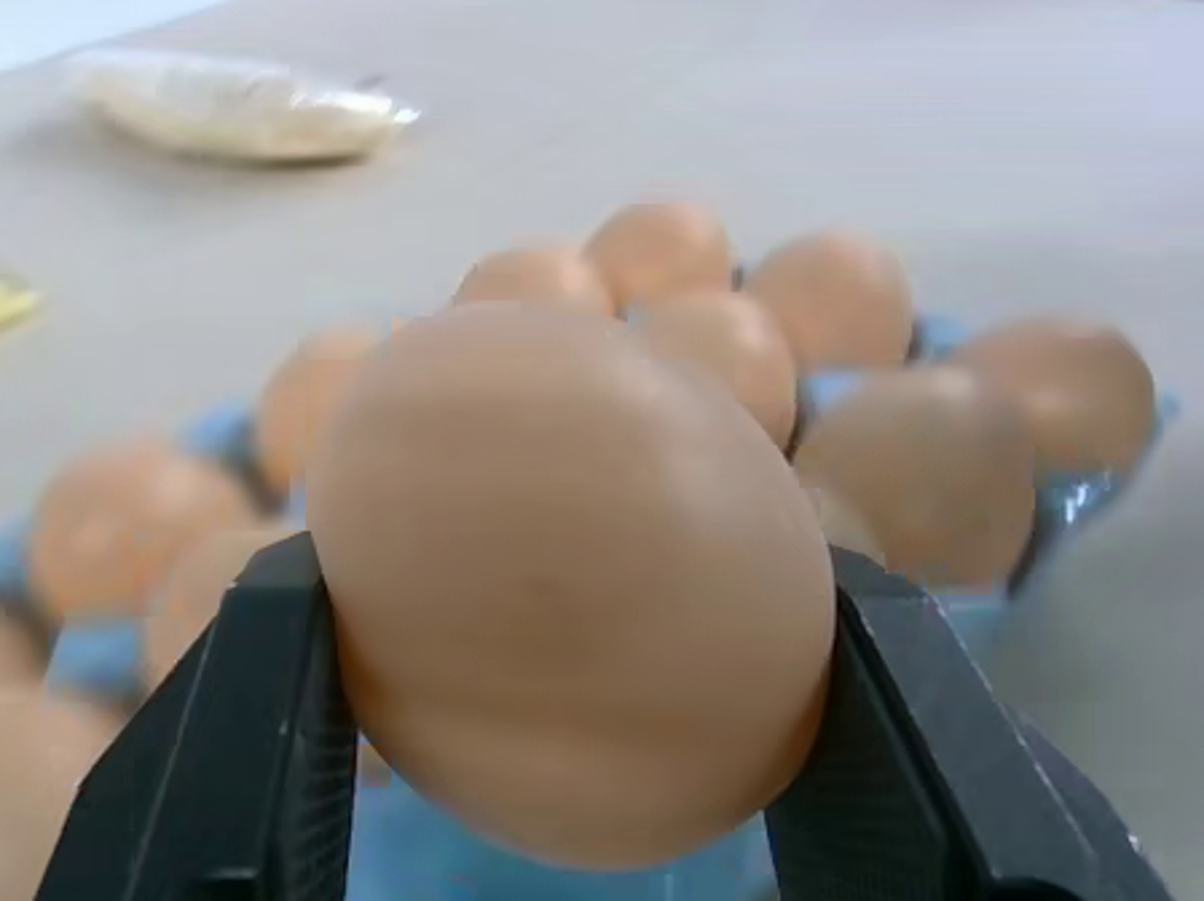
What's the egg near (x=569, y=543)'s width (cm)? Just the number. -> 4.3
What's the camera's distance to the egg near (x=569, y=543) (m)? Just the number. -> 0.074
